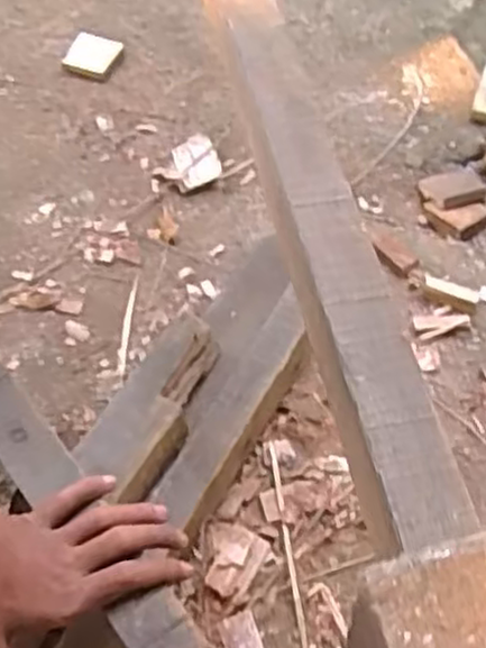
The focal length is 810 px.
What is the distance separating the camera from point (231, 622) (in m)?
0.636

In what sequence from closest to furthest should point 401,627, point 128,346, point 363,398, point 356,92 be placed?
point 401,627, point 363,398, point 128,346, point 356,92

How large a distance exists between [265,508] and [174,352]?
0.154 metres

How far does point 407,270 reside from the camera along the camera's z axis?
0.827 m

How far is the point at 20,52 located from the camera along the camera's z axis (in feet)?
3.493

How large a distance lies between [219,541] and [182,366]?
15.0 centimetres

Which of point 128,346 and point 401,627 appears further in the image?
point 128,346

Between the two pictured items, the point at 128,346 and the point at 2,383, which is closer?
the point at 2,383

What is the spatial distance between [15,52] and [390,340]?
82.8 cm

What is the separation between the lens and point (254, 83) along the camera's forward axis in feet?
1.769

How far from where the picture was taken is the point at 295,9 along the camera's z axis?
1.085m

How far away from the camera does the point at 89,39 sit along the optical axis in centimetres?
106.2

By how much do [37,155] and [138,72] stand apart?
177 mm

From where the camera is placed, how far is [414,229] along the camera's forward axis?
87.7 centimetres

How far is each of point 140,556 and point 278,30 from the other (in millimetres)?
357

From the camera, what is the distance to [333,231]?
1.452 feet

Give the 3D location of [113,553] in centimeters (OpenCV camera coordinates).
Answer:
(-8.2, 14.8, 52.2)

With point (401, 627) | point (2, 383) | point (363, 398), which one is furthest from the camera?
point (2, 383)

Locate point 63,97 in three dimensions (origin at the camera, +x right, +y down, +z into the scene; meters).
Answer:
(-0.209, -0.266, 1.018)

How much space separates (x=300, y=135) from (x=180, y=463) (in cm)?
30.3

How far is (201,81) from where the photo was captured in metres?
1.023

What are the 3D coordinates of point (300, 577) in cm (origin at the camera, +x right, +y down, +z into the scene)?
(4.8, 21.2, 65.9)
